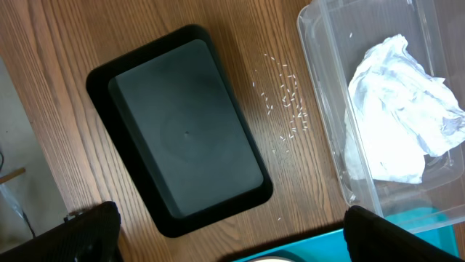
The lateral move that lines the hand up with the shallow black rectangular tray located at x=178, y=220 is 9.1 cm to the left.
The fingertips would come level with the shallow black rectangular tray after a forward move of 21.6 cm.
